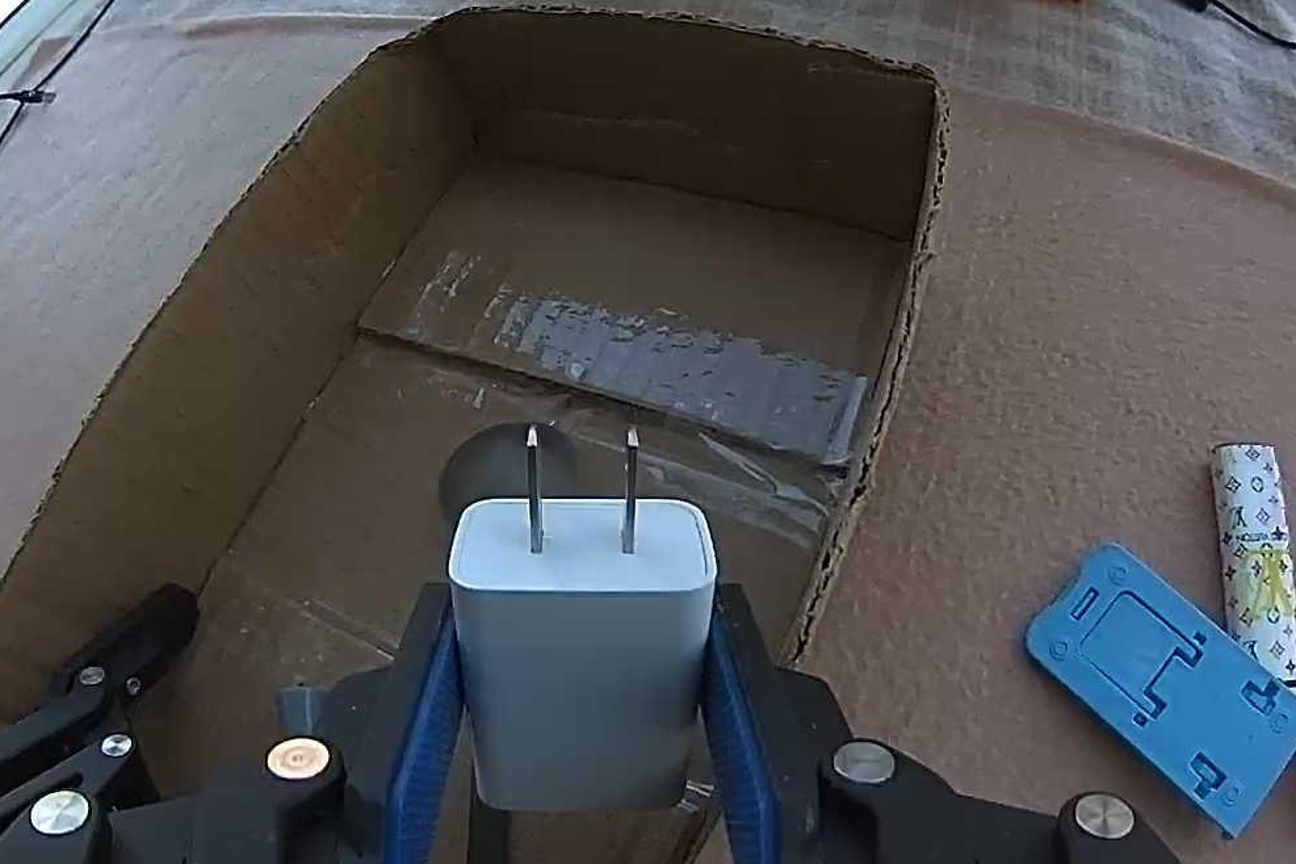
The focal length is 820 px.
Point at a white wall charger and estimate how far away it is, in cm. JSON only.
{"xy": [578, 602], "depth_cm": 10.0}
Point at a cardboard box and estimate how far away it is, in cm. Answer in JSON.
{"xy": [586, 222], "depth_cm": 25.2}
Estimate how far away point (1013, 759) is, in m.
0.154
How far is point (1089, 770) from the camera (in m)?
0.147
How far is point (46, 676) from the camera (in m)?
0.173
